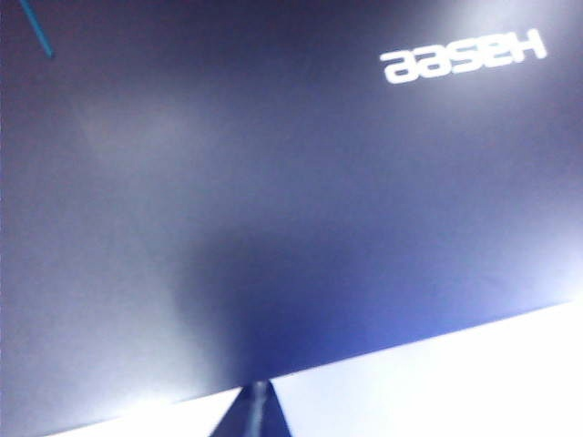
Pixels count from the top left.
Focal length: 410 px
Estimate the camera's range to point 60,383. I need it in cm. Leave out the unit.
8.9

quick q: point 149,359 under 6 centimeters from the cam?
No

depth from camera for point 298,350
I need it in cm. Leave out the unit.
9.4

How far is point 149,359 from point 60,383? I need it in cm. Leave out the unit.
2.0

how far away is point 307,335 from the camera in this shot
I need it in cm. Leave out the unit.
9.4

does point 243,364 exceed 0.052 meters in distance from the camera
Yes

